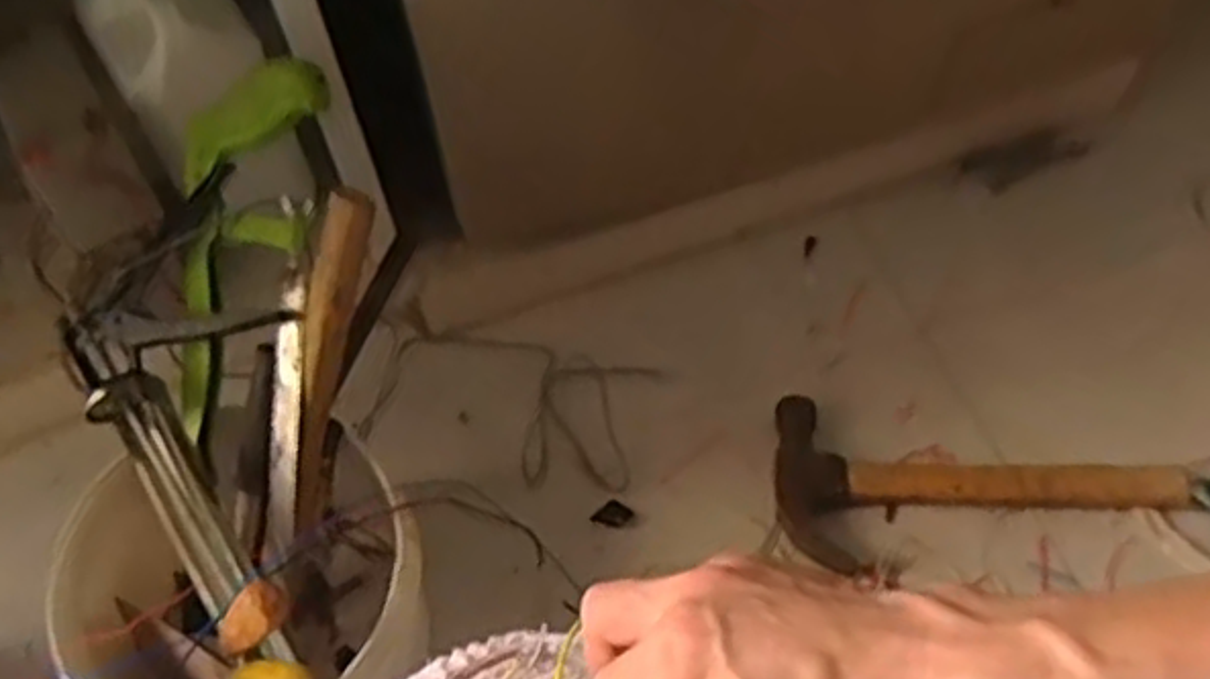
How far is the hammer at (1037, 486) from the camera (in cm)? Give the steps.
Edges: (775, 425), (1199, 505)
True span across the line of sight ≈ 32.2 cm
Span in the image = √((1199 - 775)² + (505 - 425)²) = 431 px
Focal length ≈ 1180 px
Distance = focal length × true span / span in the image = 1180 × 32.2 / 431 = 88.2 cm
